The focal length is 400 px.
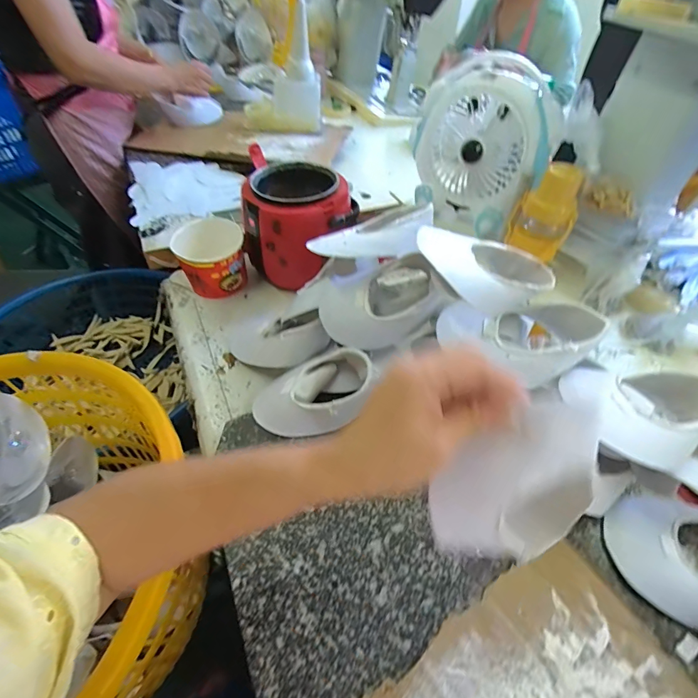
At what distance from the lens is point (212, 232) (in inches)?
26.13

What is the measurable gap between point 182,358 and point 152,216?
39.1 centimetres

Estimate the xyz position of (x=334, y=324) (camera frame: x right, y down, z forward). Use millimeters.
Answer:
(-19, -32, 513)

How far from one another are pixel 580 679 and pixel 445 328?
1.110ft

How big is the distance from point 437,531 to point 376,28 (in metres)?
1.815

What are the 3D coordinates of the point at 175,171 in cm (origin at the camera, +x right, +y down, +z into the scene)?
(-40.5, -41.3, 93.0)

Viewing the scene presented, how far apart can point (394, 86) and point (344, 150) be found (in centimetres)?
49.2

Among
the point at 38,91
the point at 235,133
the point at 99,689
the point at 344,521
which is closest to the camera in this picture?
the point at 99,689

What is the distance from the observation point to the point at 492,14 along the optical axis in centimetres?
140.7

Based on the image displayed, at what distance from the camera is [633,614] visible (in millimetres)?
361

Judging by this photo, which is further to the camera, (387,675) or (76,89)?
(76,89)

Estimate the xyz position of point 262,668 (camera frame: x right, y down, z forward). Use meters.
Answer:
(-0.074, 0.274, 0.341)

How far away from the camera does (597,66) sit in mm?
709

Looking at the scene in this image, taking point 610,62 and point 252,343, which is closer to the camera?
point 252,343

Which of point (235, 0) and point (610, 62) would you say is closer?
point (610, 62)

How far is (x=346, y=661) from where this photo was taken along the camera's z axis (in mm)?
344

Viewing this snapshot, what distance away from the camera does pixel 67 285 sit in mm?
1072

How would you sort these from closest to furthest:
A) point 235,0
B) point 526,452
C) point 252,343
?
1. point 526,452
2. point 252,343
3. point 235,0

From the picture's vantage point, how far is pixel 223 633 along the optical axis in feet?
1.889

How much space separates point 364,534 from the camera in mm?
415

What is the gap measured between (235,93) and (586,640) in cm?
169.1

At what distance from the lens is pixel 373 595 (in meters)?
0.377

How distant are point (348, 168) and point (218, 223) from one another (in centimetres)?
48.0
